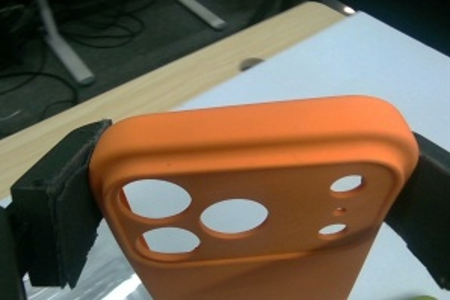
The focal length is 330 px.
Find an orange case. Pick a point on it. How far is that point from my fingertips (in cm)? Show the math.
Where the fingertips would meet: pixel (239, 141), depth ≈ 11.4 cm
Orange case: pixel (266, 153), depth ≈ 6.8 cm
Forward = object depth − fingertip depth = 6.8 − 11.4 = -4.6 cm
Right of the fingertips ≈ 0.2 cm
Down from the fingertips ≈ 0.0 cm
Total distance = √(forward² + right² + down²) = √((-4.6)² + 0.2² + 0.0²) = 4.6 cm
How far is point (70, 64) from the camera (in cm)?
144.5
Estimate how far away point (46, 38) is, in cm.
157.0
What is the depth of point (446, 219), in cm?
6.9
